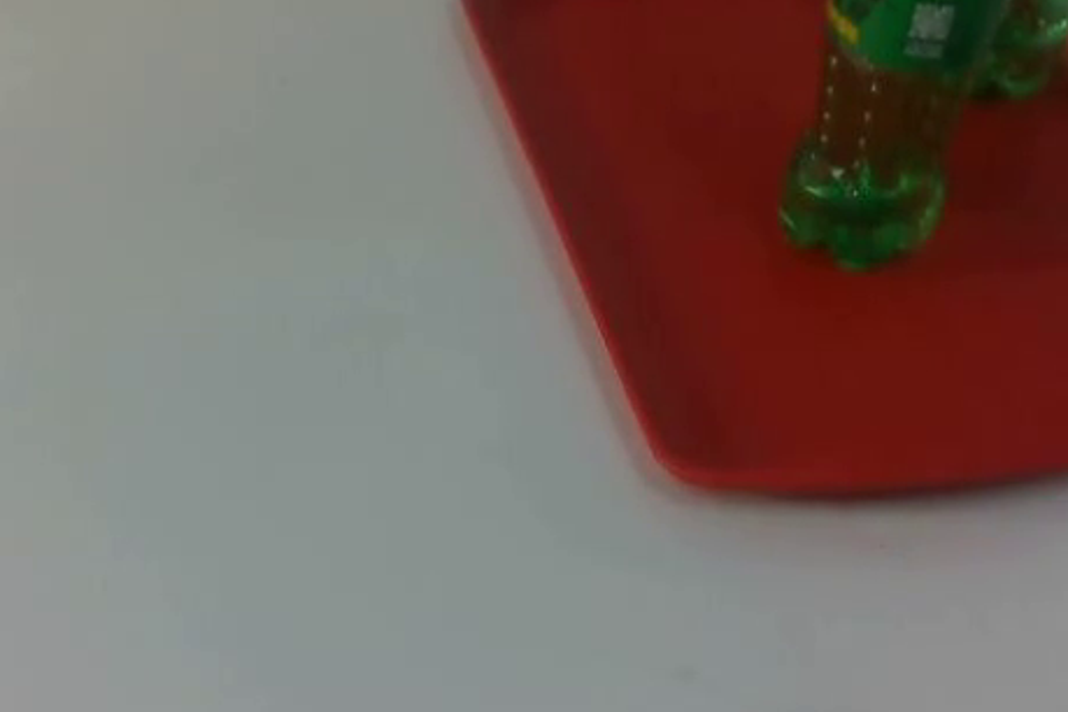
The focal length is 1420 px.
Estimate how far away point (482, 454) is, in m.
0.512
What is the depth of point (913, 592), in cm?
46.5
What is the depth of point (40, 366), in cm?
55.4
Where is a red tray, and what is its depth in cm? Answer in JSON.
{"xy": [648, 33], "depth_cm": 67.0}
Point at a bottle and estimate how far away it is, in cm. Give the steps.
Location: (917, 3)
Endpoints: (826, 60), (967, 93)
Size in the image = sqrt((967 - 826)^2 + (93 - 60)^2) = 145 px
Actual size ≈ 4.8 cm
Depth = focal length * actual size / size in the image = 1420 * 4.8 / 145 = 47.0 cm
